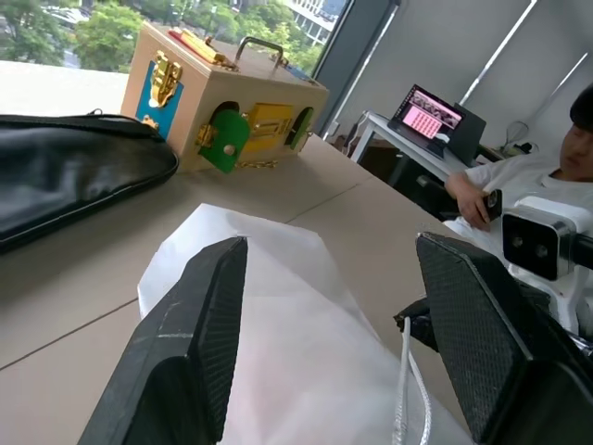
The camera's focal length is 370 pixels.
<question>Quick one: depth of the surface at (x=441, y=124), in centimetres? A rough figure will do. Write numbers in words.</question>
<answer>One hundred sixty-four centimetres.</answer>
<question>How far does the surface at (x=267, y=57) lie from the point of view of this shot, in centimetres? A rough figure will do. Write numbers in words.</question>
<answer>Fifty-eight centimetres.</answer>
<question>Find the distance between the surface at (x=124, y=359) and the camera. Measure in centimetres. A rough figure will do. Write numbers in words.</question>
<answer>Six centimetres.</answer>
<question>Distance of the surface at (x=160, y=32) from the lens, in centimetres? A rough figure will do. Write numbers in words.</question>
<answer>Forty-one centimetres.</answer>
